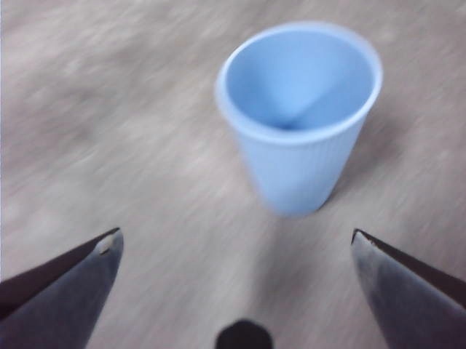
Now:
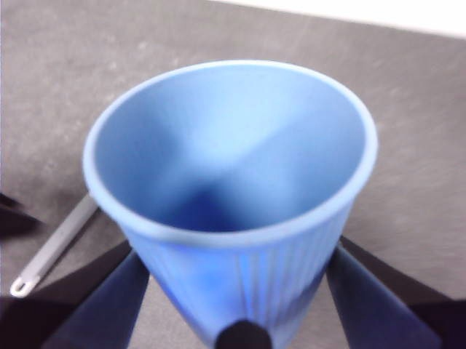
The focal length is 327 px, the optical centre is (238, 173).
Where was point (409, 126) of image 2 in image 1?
out of view
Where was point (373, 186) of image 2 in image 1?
[444, 78]
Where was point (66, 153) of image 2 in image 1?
[84, 58]
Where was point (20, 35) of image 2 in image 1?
out of view
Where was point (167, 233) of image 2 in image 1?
moved
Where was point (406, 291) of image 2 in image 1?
on the gripper
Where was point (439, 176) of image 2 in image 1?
out of view
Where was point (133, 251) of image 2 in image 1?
on the gripper
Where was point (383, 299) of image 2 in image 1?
on the gripper
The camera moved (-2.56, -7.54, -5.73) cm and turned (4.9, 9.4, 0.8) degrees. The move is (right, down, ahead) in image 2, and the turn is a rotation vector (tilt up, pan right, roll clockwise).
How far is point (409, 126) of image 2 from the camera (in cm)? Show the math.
Same point in image 1: out of view, so can't triangulate
Depth by eye: about 43.5 cm
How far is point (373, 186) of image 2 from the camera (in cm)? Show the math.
Same point in image 1: (444, 78)
Lens distortion: small
Corrected for the turn = (444, 78) rotated by (-4.9, -9.4, -0.8) degrees = (371, 112)
Parallax in y = 112 - 186 = -74 px
Pixels from centre = 112 - 173 = -61 px
Depth = (focal length * move down - pixels from centre * move ahead) / parallax = (327 * (-7.54) - (-61) * (-5.73)) / (-74) = (-2465.58 - 349.53) / (-74) = -2815.11 / (-74) = 38.0 cm
